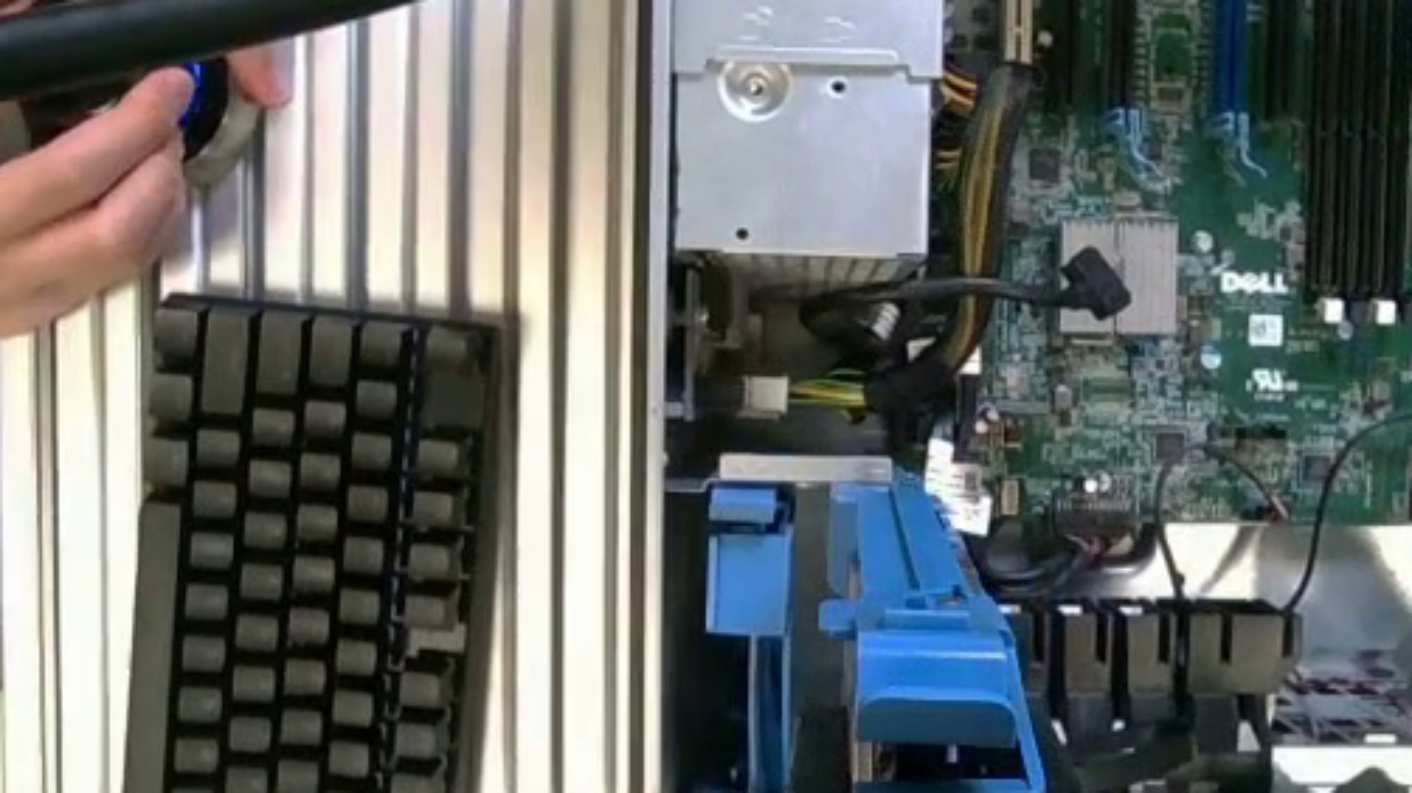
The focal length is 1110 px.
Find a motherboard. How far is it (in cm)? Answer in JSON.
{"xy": [1388, 23], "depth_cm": 42.3}
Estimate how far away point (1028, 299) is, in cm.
34.5
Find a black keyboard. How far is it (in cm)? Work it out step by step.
Position in the image: (313, 594)
Edges: (132, 673), (466, 696)
Apparent span = sqrt((466 - 132)^2 + (696 - 673)^2) = 335 px
True span: about 12.2 cm
Distance = focal length * true span / apparent span = 1110 * 12.2 / 335 = 40.4 cm
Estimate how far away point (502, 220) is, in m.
0.436
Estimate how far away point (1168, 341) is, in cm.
43.1
